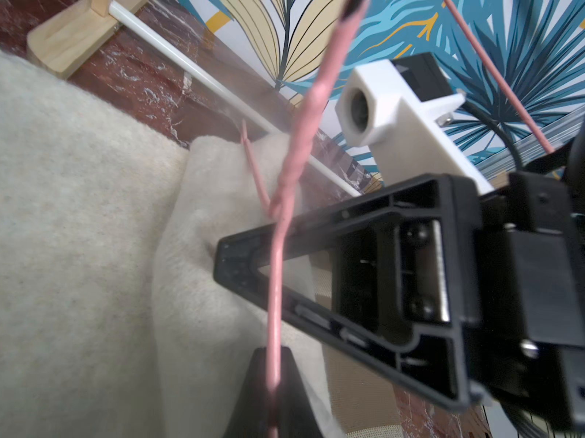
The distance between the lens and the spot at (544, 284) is 7.2 centimeters.
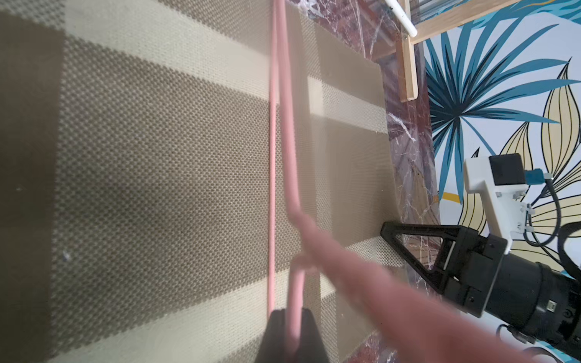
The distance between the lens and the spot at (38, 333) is 9.1 centimeters.
